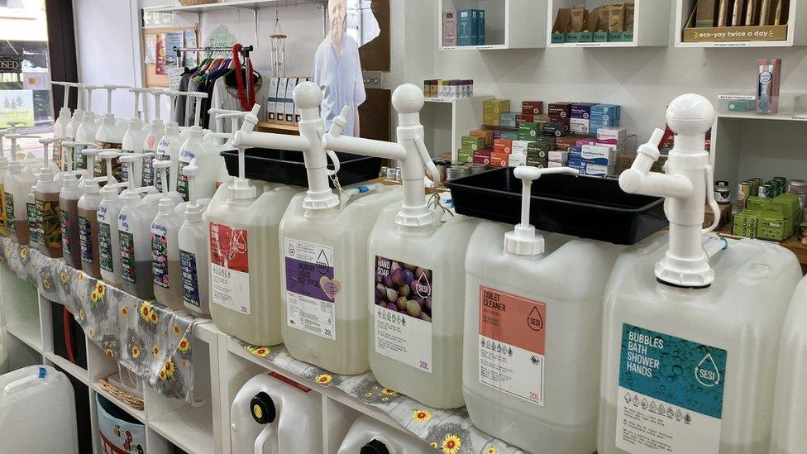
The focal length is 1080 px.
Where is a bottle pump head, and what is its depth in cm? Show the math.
Position in the image: (680, 191)
Endpoints: (679, 97), (684, 287)
Apparent size = sqrt((684 - 679)**2 + (287 - 97)**2) = 190 px
True size ~ 29.4 cm
Distance from the camera = focal length * true size / apparent size = 1080 * 29.4 / 190 = 167.1 cm
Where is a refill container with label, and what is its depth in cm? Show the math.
Position in the image: (690, 315)
Endpoints: (690, 451), (692, 94)
Apparent size = sqrt((692 - 690)**2 + (451 - 94)**2) = 357 px
True size ~ 55.8 cm
Distance from the camera = focal length * true size / apparent size = 1080 * 55.8 / 357 = 168.8 cm
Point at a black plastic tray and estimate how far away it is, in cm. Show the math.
Position in the image: (561, 206)
Endpoints: (446, 184), (666, 221)
Apparent size = sqrt((666 - 446)**2 + (221 - 184)**2) = 223 px
True size ~ 39.9 cm
Distance from the camera = focal length * true size / apparent size = 1080 * 39.9 / 223 = 193.2 cm
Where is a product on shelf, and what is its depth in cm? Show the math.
Position in the image: (415, 270)
Endpoints: (395, 89), (427, 404)
Apparent size = sqrt((427 - 395)**2 + (404 - 89)**2) = 317 px
True size ~ 61.1 cm
Distance from the camera = focal length * true size / apparent size = 1080 * 61.1 / 317 = 208.2 cm
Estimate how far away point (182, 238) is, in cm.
265.7
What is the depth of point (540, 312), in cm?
184.0
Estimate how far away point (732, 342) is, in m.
1.618
